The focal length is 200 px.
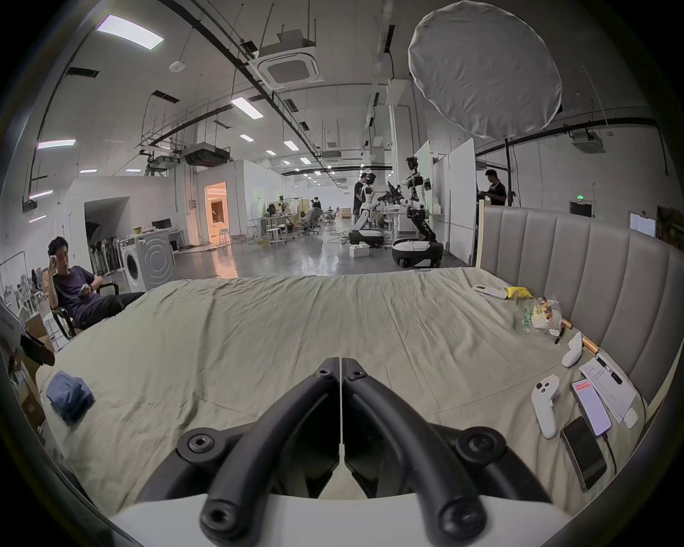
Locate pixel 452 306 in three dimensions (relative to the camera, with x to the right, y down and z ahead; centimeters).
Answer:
(37.6, 11.0, 62.2)

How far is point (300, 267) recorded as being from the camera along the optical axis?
3.190 metres

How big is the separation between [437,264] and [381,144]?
19.353 ft

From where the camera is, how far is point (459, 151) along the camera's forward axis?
2.297 m

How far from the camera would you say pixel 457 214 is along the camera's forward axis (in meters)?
2.787

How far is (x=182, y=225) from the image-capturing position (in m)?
5.733

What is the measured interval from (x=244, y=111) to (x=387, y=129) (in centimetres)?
473.4

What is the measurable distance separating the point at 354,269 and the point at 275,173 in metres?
6.007

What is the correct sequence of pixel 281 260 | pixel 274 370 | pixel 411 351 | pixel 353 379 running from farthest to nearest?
pixel 281 260
pixel 411 351
pixel 274 370
pixel 353 379

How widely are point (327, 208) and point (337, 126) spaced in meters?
3.312

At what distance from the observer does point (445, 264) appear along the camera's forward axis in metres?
2.709

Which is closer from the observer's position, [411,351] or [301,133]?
[411,351]

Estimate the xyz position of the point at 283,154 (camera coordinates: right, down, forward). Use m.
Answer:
(-2.291, -4.656, 6.797)

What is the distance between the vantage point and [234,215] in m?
6.402

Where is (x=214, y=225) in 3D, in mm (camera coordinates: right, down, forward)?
(-4793, -1822, 6478)

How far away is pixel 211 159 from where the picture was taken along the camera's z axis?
527.6 centimetres

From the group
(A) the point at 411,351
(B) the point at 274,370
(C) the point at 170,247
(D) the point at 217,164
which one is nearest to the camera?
(B) the point at 274,370

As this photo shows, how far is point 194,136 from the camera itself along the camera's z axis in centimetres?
476.7

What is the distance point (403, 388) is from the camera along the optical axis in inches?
13.25

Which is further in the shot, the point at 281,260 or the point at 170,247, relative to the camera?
the point at 281,260

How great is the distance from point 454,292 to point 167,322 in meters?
1.107

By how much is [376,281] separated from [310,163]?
7.552m
